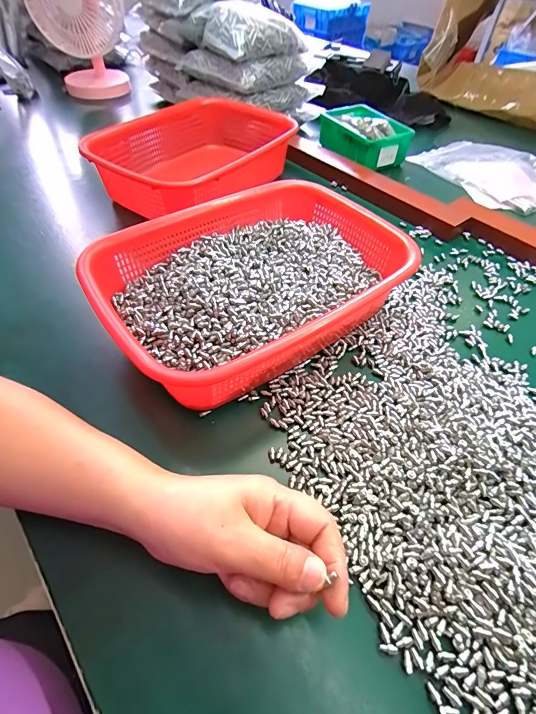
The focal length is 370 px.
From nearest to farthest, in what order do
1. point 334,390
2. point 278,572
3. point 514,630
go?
point 278,572 < point 514,630 < point 334,390

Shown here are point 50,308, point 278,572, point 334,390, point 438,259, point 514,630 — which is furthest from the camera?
point 438,259

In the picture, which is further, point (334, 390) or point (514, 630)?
point (334, 390)

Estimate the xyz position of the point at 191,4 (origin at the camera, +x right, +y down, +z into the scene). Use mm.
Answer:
(-128, -588, 609)

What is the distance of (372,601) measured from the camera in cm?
22.5

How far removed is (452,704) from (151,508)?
194mm

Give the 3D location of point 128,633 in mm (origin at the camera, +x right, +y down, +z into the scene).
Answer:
(-82, 162, 213)

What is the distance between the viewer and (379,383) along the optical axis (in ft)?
1.091

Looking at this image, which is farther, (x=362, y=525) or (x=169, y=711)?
(x=362, y=525)

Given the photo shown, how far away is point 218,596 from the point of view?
0.228 m

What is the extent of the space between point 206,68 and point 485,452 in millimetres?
753

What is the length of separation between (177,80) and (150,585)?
0.884m

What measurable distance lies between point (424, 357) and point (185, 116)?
53.4 centimetres

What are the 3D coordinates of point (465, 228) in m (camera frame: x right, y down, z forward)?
(0.267, -0.174, 0.494)

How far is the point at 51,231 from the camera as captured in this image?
47.5 centimetres

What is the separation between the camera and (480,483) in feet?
0.878

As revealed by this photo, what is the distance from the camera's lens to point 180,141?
24.14 inches

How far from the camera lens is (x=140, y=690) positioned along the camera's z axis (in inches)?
7.79

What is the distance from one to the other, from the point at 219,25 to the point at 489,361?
666mm

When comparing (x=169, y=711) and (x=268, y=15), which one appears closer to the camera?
(x=169, y=711)

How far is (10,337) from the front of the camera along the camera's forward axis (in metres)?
0.358

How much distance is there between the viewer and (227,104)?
1.998ft

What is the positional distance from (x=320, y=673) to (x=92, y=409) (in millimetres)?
249
